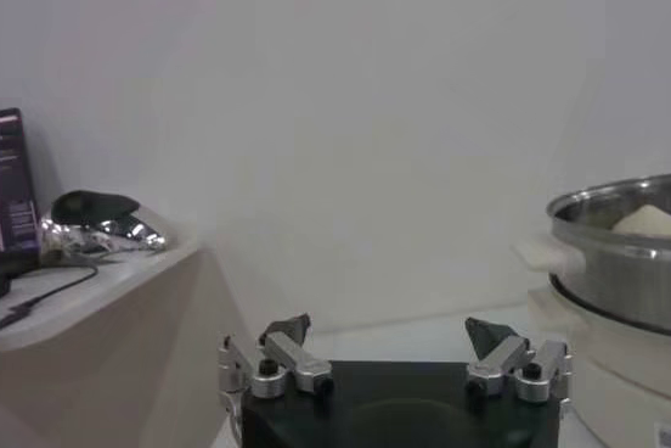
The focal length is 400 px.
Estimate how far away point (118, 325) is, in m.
0.738
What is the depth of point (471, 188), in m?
0.671
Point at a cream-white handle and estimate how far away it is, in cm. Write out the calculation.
Pixel: (548, 256)
Opposite edges: (513, 247), (583, 259)
Span in the image = √((583 − 513)² + (259 − 247)²) = 71 px
Physical span ≈ 6.5 cm
Distance from the camera = focal length × physical span ÷ span in the image = 400 × 6.5 ÷ 71 = 36.6 cm
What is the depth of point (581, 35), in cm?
62.4
